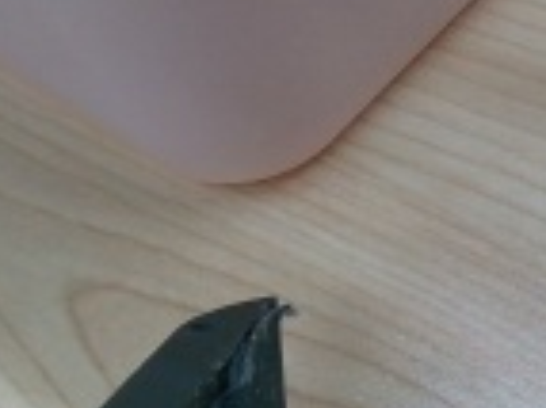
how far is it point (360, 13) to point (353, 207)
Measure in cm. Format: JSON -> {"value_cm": 3}
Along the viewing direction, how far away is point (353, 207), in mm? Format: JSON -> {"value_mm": 136}
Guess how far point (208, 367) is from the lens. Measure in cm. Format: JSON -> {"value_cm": 8}
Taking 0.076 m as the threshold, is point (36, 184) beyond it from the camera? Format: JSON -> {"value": true}
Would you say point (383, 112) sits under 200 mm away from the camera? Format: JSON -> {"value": true}
